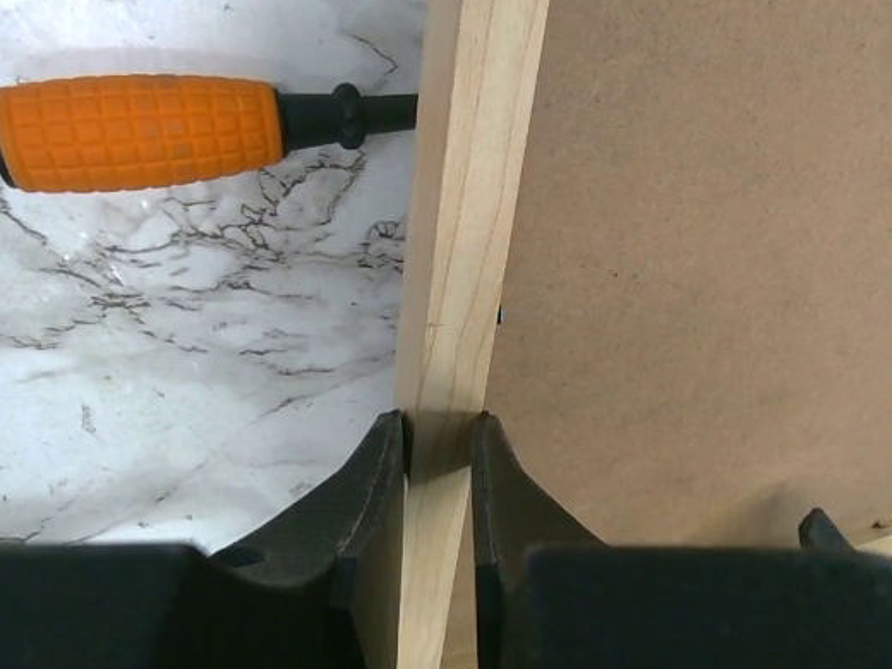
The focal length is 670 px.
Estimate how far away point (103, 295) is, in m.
0.191
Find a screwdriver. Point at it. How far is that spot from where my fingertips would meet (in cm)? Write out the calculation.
Where the fingertips would meet: at (441, 430), depth ≈ 14.9 cm
Screwdriver: at (86, 134), depth ≈ 15.1 cm
Forward = object depth - fingertip depth = 15.1 - 14.9 = 0.2 cm
Right of the fingertips ≈ -8.1 cm
Down from the fingertips ≈ -6.6 cm
Total distance = √(forward² + right² + down²) = √(0.2² + (-8.1)² + (-6.6)²) = 10.5 cm
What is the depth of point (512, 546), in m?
0.078
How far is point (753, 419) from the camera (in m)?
0.211
